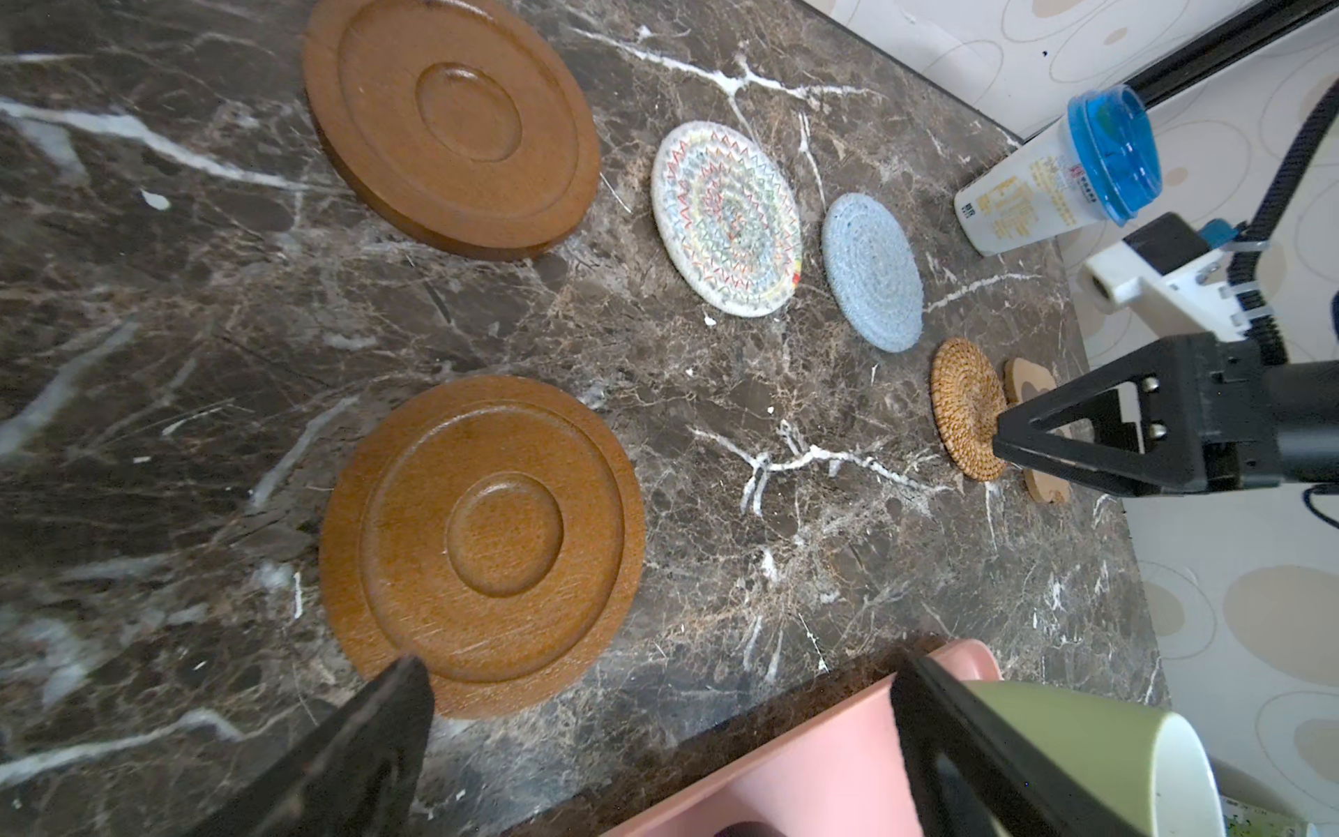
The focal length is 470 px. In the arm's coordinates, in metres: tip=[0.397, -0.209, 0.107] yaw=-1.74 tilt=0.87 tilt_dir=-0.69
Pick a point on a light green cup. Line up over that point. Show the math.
Light green cup: at (1127, 748)
Going straight down, the gripper lands at: (531, 631)
Error right in the image: about 0.224 m
Error up in the image: about -0.048 m
Image right, in the arm's axes = (cos(yaw), sin(yaw)) = (cos(-1.74), sin(-1.74)) = (-0.168, -0.986)
Image up, in the arm's axes = (-sin(yaw), cos(yaw)) = (0.986, -0.168)
Move = error right * image right + error up * image up = 0.224 * (-0.168, -0.986) + (-0.048) * (0.986, -0.168) = (-0.085, -0.213) m
Target = tip + move = (0.397, -0.209) + (-0.085, -0.213) = (0.312, -0.422) m
Distance to move = sqrt((-0.085)^2 + (-0.213)^2) = 0.229 m
Already lined up (within 0.02 m)? 0.229 >= 0.02, so no
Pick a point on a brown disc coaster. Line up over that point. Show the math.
Brown disc coaster: at (964, 381)
Going straight down, the gripper lands at: (531, 631)
Error right in the image: about 0.327 m
Error up in the image: about 0.144 m
Image right, in the arm's axes = (cos(yaw), sin(yaw)) = (cos(-1.74), sin(-1.74)) = (-0.168, -0.986)
Image up, in the arm's axes = (-sin(yaw), cos(yaw)) = (0.986, -0.168)
Move = error right * image right + error up * image up = 0.327 * (-0.168, -0.986) + 0.144 * (0.986, -0.168) = (0.087, -0.347) m
Target = tip + move = (0.397, -0.209) + (0.087, -0.347) = (0.484, -0.556) m
Distance to move = sqrt(0.087^2 + (-0.347)^2) = 0.358 m
Already lined up (within 0.02 m)? 0.358 >= 0.02, so no
